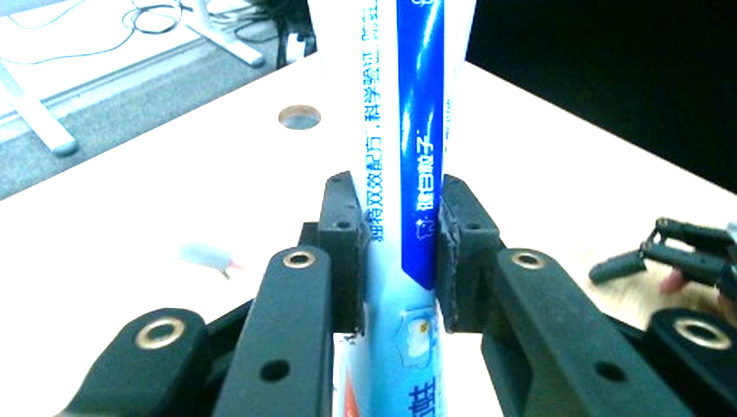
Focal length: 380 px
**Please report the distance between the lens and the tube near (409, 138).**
8.4 cm.

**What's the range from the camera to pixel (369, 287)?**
9.1 cm.

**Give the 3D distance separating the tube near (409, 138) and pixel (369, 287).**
3.7 cm.

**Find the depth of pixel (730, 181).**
53.0 cm.

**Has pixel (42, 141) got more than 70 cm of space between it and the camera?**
Yes.

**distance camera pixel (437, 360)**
9.6 cm.

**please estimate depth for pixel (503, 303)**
7.1 cm.

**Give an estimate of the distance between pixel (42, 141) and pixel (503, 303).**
153.9 cm.

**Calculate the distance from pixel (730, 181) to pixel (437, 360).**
66.5 cm.

